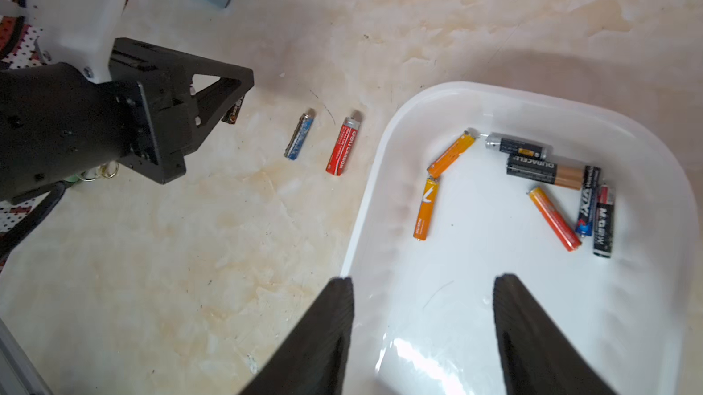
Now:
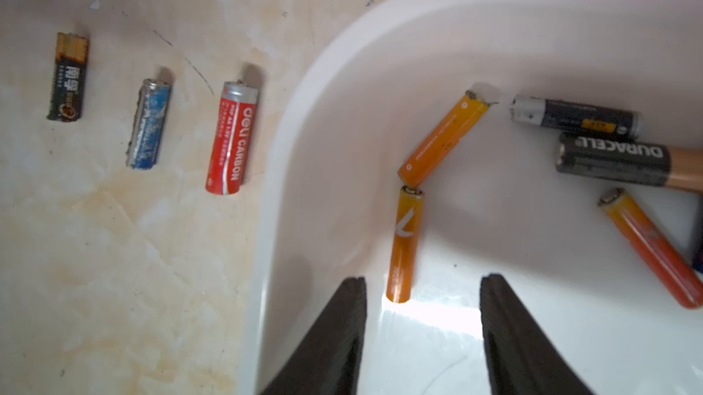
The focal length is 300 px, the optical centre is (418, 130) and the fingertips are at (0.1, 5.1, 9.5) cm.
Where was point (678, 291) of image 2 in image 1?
[563, 240]
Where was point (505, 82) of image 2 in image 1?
[483, 128]
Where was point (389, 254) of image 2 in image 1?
[417, 211]
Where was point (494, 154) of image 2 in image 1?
[476, 163]
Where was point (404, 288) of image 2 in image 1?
[423, 231]
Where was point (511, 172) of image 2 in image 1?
[484, 173]
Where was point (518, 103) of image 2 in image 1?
[489, 139]
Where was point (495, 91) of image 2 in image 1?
[477, 132]
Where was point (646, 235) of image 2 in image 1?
[548, 209]
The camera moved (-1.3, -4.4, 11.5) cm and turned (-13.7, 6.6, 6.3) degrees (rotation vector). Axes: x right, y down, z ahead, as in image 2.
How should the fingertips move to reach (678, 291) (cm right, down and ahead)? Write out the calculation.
Same point in image 1: (563, 240)
Lens distortion: small
Corrected for the turn = (563, 240) rotated by (13.7, -6.6, -6.3) degrees = (523, 148)
Shift in x = 523 − 678 = -155 px
Pixels from centre = 523 − 418 = 105 px
Depth = (focal length × move right − pixels from centre × move ahead) / shift = (300 × (-1.3) − 105 × 11.5) / (-155) = (-390 − 1207.5) / (-155) = -1597.5 / (-155) = 10.3 cm
Right of the camera ≈ 8.9 cm
Down from the camera ≈ 5.2 cm
From the fingertips = (right, down, depth) − fingertips = (8.9, 5.2, 10.3) − (0.1, 5.1, 9.5) = (8.8, 0.1, 0.8) cm
If I closed now, would that point be between the fingertips? no
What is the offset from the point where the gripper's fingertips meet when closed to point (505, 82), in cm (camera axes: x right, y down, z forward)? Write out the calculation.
Same point in image 1: (483, 128)
Lens distortion: small
Corrected for the turn = (483, 128) rotated by (13.7, -6.6, -6.3) degrees = (444, 50)
Shift in x = 444 − 505 = -61 px
Pixels from centre = 444 − 418 = 26 px
Depth = (focal length × move right − pixels from centre × move ahead) / shift = (300 × (-1.3) − 26 × 11.5) / (-61) = (-390 − 299) / (-61) = -689 / (-61) = 11.3 cm
Right of the camera = (x − centre x) × depth / focal length = (505 − 418) × 11.3 / 300 = 3.3 cm
Down from the camera = (y − centre y) × depth / focal length = (82 − 130) × 11.3 / 300 = -1.8 cm
From the fingertips = (right, down, depth) − fingertips = (3.3, -1.8, 11.3) − (0.1, 5.1, 9.5) = (3.2, -6.9, 1.8) cm
If I closed now, would that point be between the fingertips? no
